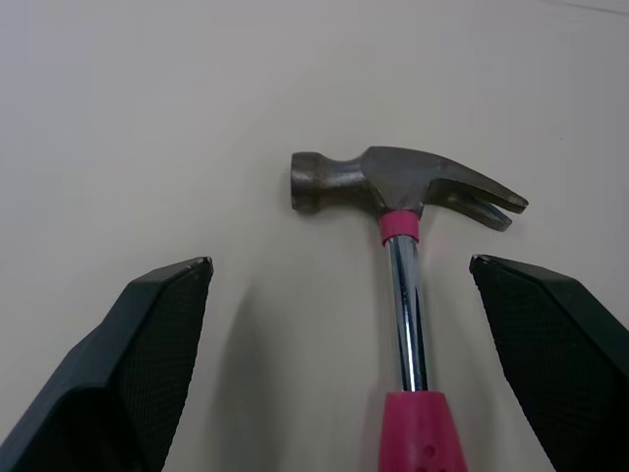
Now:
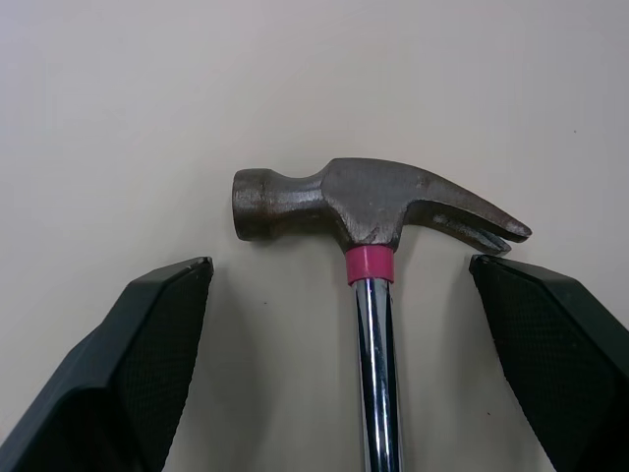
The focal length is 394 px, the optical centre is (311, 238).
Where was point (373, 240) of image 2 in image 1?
[403, 206]
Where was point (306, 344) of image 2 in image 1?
[344, 294]
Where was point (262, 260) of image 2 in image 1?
[307, 228]
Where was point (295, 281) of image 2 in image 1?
[334, 245]
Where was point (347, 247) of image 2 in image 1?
[381, 214]
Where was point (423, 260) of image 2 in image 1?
[440, 232]
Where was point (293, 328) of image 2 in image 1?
[333, 282]
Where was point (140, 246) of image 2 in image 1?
[202, 215]
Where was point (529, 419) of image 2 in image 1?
on the gripper
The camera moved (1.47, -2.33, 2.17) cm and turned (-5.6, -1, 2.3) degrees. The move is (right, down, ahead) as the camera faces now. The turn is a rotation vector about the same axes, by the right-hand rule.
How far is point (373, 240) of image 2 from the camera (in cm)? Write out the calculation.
Same point in image 1: (403, 206)
Lens distortion: small
Without the rotation = (403, 206) rotated by (5.6, 1, -2.3) degrees = (409, 163)
Shift in y = 163 - 240 = -77 px
Pixels from centre = 163 - 238 = -75 px
Depth = (focal length * move down - pixels from centre * move ahead) / shift = (394 * (-2.33) - (-75) * 2.17) / (-77) = (-918.02 - (-162.75)) / (-77) = -755.27 / (-77) = 9.8 cm
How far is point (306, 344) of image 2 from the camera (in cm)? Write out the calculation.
Same point in image 1: (344, 294)
Lens distortion: small
Without the rotation = (344, 294) rotated by (5.6, 1, -2.3) degrees = (352, 254)
Shift in y = 254 - 344 = -90 px
Pixels from centre = 254 - 238 = 16 px
Depth = (focal length * move down - pixels from centre * move ahead) / shift = (394 * (-2.33) - 16 * 2.17) / (-90) = (-918.02 - 34.72) / (-90) = -952.74 / (-90) = 10.6 cm
